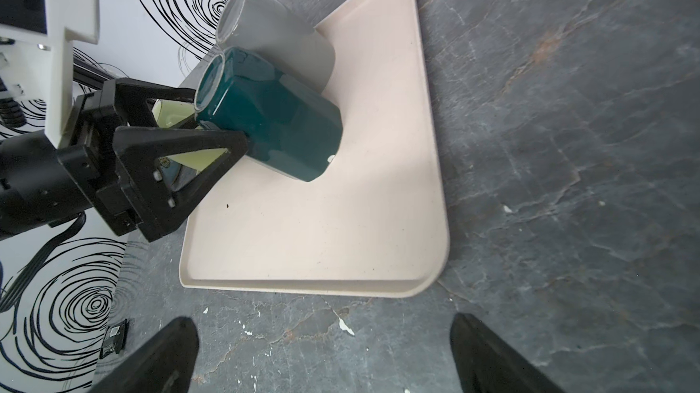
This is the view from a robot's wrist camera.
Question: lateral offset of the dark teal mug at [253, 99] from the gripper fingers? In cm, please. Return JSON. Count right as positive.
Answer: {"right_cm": -5.4}

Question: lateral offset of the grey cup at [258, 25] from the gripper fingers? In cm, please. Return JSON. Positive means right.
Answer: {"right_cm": -5.9}

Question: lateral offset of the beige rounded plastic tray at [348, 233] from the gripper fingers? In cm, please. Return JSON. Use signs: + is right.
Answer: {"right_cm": 1.9}

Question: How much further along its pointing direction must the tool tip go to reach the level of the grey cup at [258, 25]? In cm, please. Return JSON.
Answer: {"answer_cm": 20.0}

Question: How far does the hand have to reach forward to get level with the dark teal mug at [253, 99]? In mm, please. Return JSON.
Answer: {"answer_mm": 137}

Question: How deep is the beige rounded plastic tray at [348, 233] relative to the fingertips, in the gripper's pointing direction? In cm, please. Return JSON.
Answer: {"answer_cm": 11.3}

